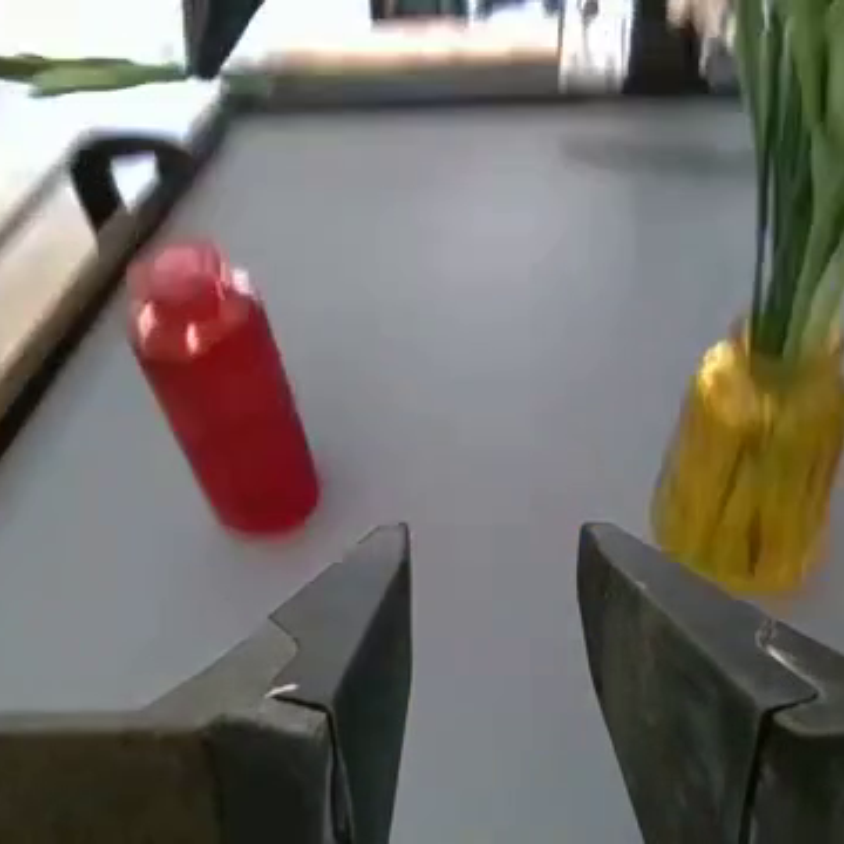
Query: Which direction, left or right, should a viewer glance to move from the yellow vase at (763,418) over to the red vase at (200,329) in this picture?
Result: Left.
Query: Sliding the red vase at (200,329) toward the yellow vase at (763,418)? Push it right or left, as the camera sees it?
Result: Right.
